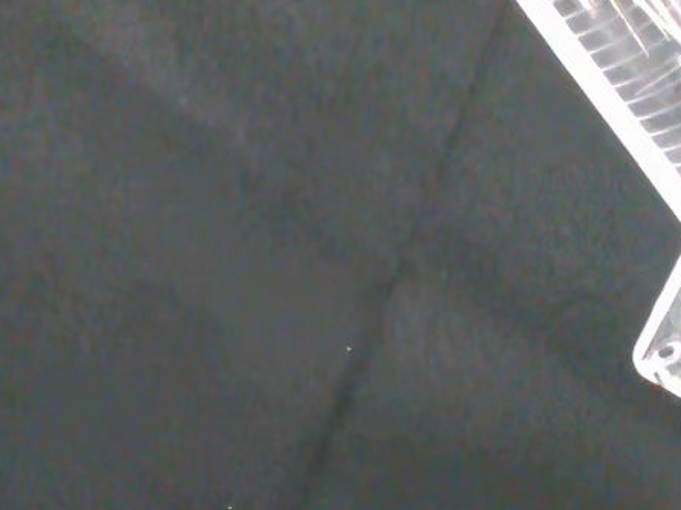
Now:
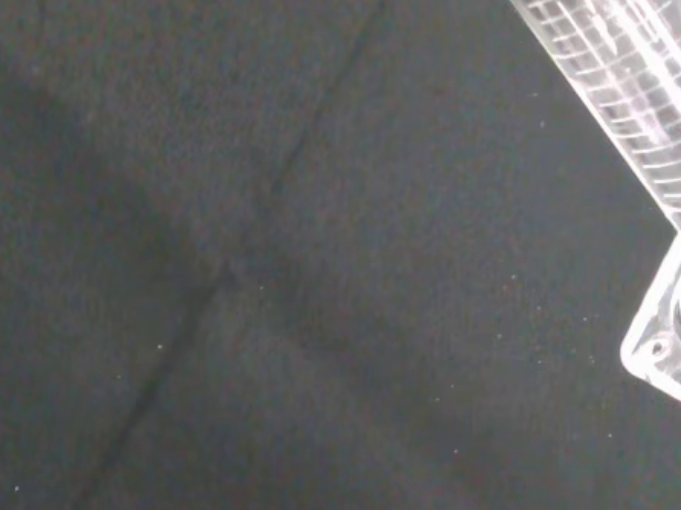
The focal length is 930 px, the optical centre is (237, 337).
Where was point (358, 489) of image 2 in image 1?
[589, 471]
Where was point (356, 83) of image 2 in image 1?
[507, 49]
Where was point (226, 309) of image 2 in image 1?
[410, 300]
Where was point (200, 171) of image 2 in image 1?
[359, 167]
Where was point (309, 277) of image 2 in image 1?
[492, 255]
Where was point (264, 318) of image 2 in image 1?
[452, 304]
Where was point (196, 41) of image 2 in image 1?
[333, 41]
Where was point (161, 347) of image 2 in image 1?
[349, 348]
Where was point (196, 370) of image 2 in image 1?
[389, 366]
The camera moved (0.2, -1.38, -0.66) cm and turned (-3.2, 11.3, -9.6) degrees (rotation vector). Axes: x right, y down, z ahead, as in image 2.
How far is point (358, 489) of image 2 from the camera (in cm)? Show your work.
In image 1: (589, 471)
Lens distortion: small
Without the rotation = (589, 471) rotated by (3.2, -11.3, 9.6) degrees = (369, 452)
Parallax in y = 452 - 489 = -37 px
Pixels from centre = 452 - 337 = 115 px
Depth = (focal length * move down - pixels from centre * move ahead) / parallax = (930 * (-1.38) - 115 * (-0.66)) / (-37) = (-1283.4 - (-75.9)) / (-37) = -1207.5 / (-37) = 32.6 cm
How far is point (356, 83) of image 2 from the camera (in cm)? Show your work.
In image 1: (507, 49)
Lens distortion: small
Without the rotation = (507, 49) rotated by (3.2, -11.3, 9.6) degrees = (367, 38)
Parallax in y = 38 - 83 = -45 px
Pixels from centre = 38 - 337 = -299 px
Depth = (focal length * move down - pixels from centre * move ahead) / parallax = (930 * (-1.38) - (-299) * (-0.66)) / (-45) = (-1283.4 - 197.34) / (-45) = -1480.74 / (-45) = 32.9 cm
